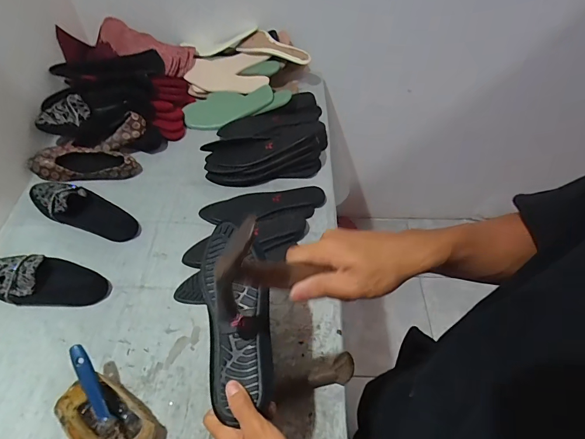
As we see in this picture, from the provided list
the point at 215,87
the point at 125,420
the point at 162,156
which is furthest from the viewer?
the point at 215,87

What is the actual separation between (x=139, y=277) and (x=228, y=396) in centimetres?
37.6

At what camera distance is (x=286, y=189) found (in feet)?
2.644

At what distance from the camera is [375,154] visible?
3.923 ft

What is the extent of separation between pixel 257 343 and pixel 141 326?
0.992 ft

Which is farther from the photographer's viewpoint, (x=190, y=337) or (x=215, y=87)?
(x=215, y=87)

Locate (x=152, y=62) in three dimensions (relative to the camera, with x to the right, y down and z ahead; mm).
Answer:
(-346, -389, 900)

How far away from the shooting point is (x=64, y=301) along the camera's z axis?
0.646m

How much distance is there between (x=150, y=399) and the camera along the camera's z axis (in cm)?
55.7

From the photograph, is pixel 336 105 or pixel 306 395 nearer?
pixel 306 395

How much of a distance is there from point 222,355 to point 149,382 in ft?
0.788

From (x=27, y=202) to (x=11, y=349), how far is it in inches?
12.16

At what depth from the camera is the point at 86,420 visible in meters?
0.517

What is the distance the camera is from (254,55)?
0.943m

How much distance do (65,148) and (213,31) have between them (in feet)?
1.572

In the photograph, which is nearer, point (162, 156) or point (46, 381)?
point (46, 381)

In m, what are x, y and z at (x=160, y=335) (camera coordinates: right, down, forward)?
(-0.221, 0.195, 0.611)

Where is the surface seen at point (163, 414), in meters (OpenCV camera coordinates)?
(-0.192, 0.290, 0.542)

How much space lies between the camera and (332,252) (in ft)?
1.107

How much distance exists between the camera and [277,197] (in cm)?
77.9

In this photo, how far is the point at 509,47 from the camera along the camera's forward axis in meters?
0.788

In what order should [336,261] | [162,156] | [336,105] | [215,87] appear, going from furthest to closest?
[336,105]
[215,87]
[162,156]
[336,261]

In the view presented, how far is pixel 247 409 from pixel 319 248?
182mm
